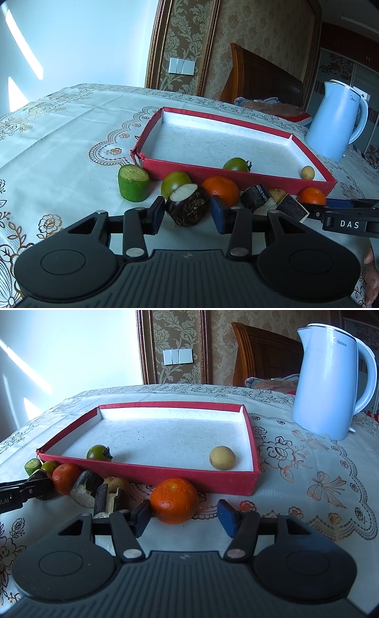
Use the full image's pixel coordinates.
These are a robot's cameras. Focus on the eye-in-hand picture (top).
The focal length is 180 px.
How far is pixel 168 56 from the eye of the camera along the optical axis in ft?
2.79

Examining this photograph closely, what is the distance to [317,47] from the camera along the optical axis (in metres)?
2.01

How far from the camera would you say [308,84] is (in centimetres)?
239.9

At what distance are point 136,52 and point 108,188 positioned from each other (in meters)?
0.83

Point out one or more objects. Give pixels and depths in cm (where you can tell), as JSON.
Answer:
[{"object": "wooden chair", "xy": [260, 80], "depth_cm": 134.6}, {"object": "green cucumber chunk", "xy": [133, 184], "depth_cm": 16.5}, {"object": "green tomato", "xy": [235, 164], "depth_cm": 21.9}, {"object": "light blue kettle", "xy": [336, 121], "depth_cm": 37.0}, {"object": "small yellow fruit", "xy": [307, 172], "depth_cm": 26.1}, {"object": "orange", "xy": [221, 190]}]

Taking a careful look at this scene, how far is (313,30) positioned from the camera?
169.9 cm

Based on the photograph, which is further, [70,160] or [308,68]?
[308,68]

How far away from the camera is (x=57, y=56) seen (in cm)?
56.7

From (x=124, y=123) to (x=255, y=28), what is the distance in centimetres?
149.2

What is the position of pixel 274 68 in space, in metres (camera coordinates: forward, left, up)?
(1.478, -0.871, 0.894)

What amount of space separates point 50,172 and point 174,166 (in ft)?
0.54

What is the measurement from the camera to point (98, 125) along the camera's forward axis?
310mm

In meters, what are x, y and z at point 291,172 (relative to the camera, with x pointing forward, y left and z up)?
(0.284, -0.189, -0.028)

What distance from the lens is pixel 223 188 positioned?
174 millimetres

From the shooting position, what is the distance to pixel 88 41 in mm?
616

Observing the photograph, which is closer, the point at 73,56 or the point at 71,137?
the point at 71,137

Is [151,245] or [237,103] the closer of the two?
[151,245]

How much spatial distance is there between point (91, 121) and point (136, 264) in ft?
1.14
